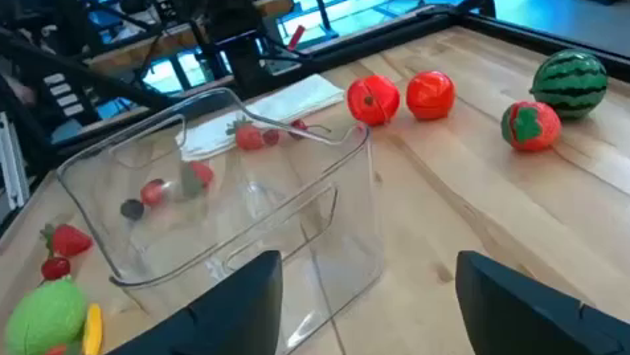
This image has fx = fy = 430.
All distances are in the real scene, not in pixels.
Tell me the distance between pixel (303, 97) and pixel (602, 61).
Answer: Best guess: 37.9 cm.
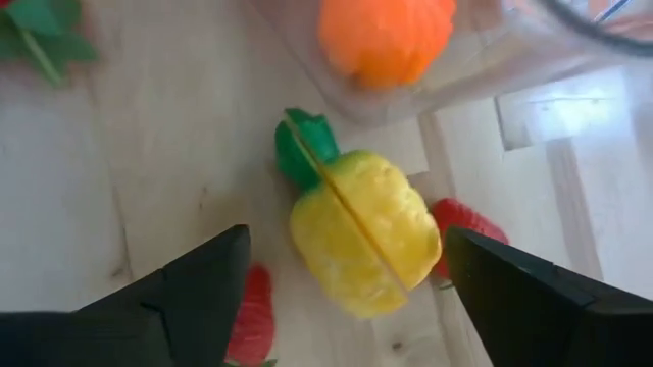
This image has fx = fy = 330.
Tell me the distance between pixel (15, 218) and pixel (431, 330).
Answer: Best guess: 17.4 cm.
